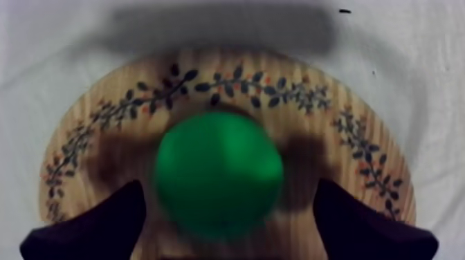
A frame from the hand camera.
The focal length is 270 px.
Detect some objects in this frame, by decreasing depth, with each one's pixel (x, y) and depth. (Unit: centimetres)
1. round wooden plate: [108, 140], 16.1 cm
2. green ball: [216, 175], 11.0 cm

